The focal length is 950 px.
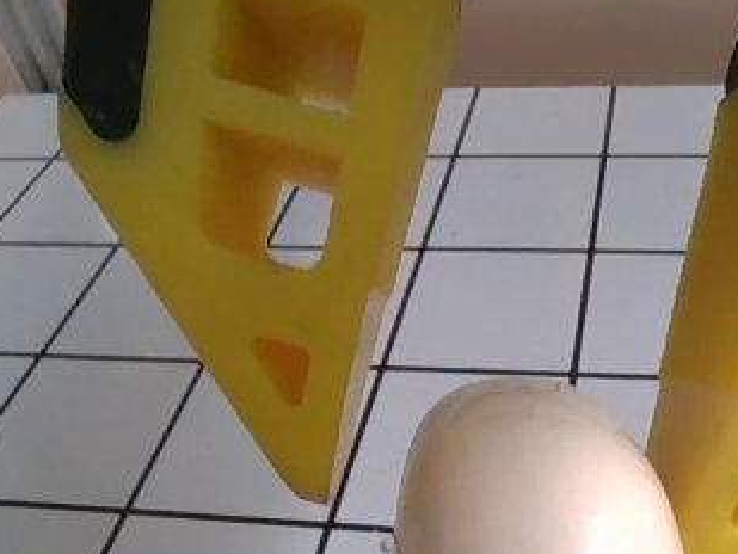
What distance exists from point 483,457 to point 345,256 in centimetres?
2.0

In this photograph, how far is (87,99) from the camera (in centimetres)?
7.6

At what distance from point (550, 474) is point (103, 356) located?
0.509 meters

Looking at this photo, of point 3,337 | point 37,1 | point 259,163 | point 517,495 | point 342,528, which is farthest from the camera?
point 37,1

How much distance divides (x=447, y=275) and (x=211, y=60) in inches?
18.65

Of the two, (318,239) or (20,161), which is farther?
(20,161)

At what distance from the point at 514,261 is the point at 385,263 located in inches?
18.44

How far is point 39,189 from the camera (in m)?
0.705

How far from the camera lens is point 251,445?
1.547 feet

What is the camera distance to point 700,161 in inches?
23.06

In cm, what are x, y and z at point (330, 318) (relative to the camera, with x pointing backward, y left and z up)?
(-7.8, 0.3, -0.3)

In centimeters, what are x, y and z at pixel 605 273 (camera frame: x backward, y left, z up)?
(-51.8, -13.2, 0.2)

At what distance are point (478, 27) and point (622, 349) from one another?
36.0cm

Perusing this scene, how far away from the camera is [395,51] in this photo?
7.1 centimetres

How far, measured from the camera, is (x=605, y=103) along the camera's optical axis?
658mm

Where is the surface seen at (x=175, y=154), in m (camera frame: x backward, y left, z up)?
(-0.076, 0.014, 0.009)

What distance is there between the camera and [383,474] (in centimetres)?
44.0

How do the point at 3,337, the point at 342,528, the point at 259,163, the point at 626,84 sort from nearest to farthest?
the point at 259,163 < the point at 342,528 < the point at 3,337 < the point at 626,84

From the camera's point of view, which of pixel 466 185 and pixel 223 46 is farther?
pixel 466 185

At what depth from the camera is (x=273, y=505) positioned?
17.29 inches

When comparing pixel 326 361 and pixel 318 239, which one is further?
pixel 318 239

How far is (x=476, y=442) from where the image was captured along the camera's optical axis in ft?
0.226

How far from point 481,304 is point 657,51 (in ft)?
1.028
